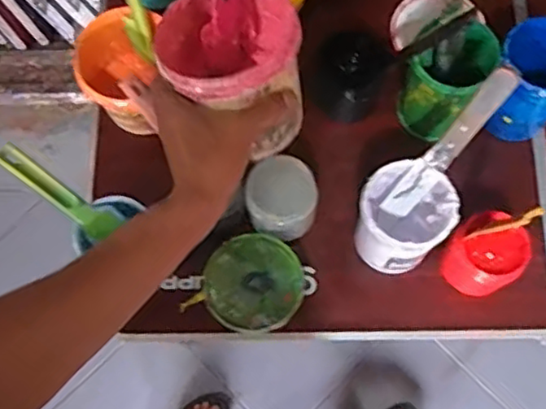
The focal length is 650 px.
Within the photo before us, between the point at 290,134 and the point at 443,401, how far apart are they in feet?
3.244

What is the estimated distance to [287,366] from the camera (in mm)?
1476

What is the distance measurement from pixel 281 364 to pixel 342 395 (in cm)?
15.2

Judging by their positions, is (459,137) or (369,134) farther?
(369,134)

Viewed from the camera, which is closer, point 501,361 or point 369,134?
point 369,134

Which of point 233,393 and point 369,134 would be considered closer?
point 369,134

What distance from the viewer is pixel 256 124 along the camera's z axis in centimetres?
54.0

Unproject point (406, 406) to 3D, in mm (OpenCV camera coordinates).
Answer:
(287, 435, 1404)

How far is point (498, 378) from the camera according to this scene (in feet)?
4.690

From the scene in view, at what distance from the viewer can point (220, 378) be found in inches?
58.08

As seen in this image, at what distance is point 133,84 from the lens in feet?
2.405

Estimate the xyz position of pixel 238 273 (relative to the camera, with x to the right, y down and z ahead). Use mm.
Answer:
(-40, 81, 764)

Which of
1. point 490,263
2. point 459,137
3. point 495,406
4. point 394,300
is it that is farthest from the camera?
point 495,406

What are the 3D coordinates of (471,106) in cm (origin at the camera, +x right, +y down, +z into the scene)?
(18.7, -9.2, 61.0)

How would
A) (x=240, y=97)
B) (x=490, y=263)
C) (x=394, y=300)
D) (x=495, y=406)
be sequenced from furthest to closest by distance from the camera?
(x=495, y=406) → (x=394, y=300) → (x=490, y=263) → (x=240, y=97)

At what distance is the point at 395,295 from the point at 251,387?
2.440 feet

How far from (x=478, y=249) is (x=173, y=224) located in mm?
384

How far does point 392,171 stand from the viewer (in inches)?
27.98

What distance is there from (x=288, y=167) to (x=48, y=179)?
0.874 feet

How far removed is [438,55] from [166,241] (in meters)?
0.467

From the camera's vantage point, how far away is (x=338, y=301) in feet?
2.744

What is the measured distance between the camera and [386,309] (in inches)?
32.11

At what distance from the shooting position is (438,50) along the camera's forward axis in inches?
31.72
